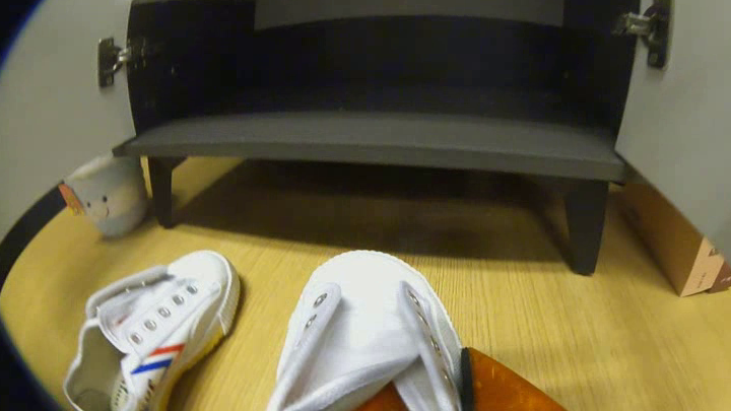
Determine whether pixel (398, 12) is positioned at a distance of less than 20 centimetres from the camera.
No

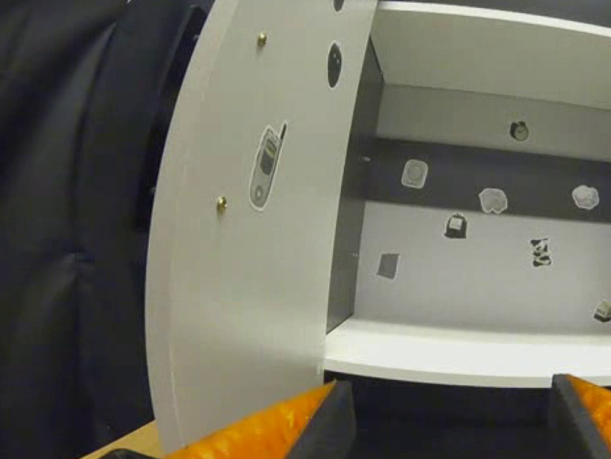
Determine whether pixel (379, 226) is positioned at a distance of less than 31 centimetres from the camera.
No

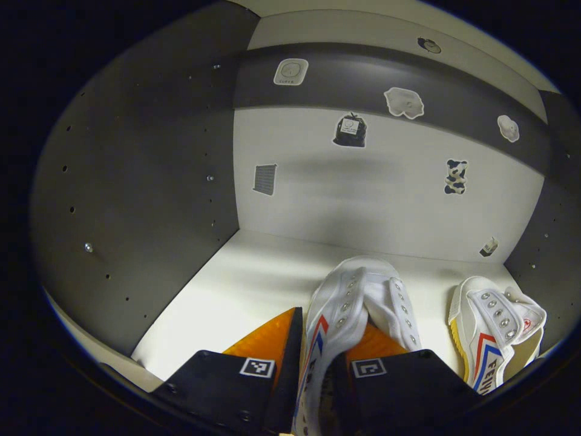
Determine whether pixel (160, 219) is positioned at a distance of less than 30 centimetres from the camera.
Yes

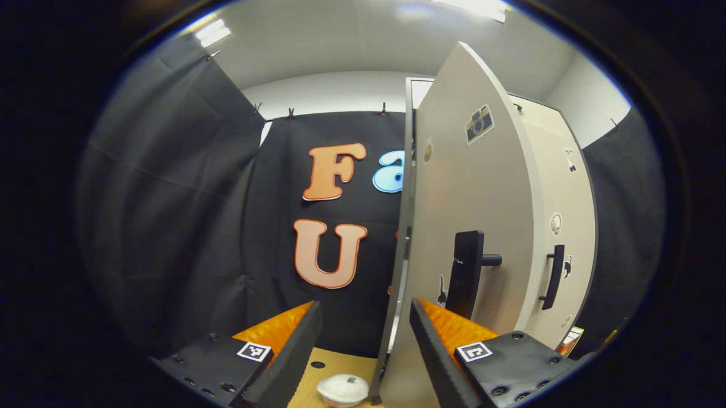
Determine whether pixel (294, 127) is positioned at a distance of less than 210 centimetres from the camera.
Yes

